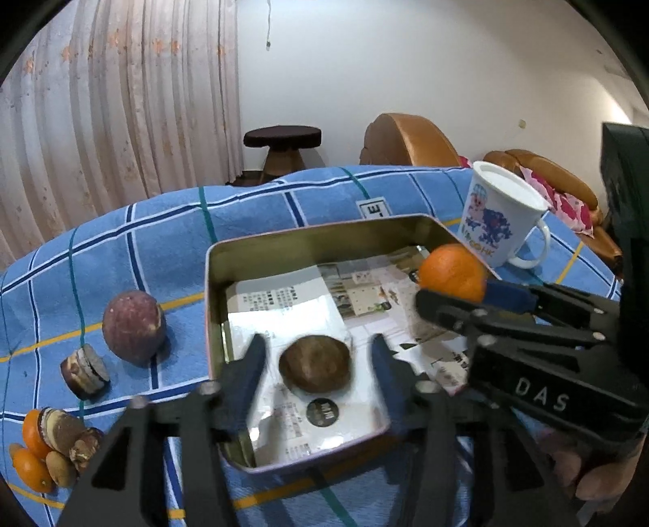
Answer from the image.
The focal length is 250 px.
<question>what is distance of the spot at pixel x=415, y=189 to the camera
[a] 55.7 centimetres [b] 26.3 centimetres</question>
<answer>b</answer>
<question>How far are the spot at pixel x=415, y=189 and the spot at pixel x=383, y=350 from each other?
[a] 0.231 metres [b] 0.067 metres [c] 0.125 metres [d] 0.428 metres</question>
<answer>a</answer>
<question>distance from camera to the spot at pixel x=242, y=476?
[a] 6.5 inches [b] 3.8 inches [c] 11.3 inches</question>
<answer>b</answer>
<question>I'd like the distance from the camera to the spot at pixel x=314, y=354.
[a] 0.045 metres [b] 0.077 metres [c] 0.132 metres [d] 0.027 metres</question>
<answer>c</answer>
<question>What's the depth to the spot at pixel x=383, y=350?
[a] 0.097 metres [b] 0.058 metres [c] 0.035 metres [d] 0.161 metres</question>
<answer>a</answer>
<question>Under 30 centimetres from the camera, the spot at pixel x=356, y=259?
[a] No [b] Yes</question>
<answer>b</answer>
